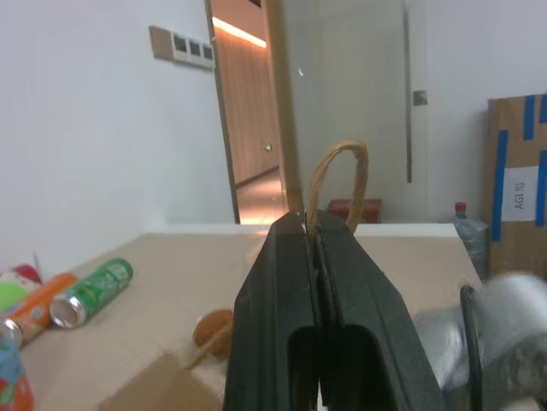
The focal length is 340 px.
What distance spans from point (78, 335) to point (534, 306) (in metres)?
0.536

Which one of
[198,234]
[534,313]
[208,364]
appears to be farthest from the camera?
[198,234]

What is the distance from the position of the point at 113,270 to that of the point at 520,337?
0.581 meters

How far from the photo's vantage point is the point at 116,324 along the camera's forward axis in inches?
19.63

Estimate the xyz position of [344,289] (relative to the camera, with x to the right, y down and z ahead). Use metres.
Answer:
(0.013, 0.016, 0.063)

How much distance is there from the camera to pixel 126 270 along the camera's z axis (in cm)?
61.0

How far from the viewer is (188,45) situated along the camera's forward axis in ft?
3.876

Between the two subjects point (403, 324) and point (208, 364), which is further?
point (208, 364)

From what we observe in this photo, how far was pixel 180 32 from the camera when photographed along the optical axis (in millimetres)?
1138

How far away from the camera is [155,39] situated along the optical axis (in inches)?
39.71

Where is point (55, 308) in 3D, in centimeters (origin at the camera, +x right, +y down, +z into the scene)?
(-32.2, 15.3, 49.3)

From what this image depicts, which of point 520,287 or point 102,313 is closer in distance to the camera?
point 520,287

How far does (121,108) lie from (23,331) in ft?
1.960

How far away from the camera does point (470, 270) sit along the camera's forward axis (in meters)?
0.545

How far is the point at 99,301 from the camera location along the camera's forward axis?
20.73 inches

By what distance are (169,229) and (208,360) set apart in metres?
0.638

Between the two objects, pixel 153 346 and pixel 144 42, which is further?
pixel 144 42

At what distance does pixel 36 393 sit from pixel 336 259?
1.483 ft

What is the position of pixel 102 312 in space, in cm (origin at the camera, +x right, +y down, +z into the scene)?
(-27.4, 17.3, 53.8)

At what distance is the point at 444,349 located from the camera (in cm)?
18.7

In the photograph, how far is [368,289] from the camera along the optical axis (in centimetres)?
6.4

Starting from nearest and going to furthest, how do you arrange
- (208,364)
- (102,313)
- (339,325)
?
(339,325), (208,364), (102,313)

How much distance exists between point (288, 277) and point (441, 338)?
0.168 m
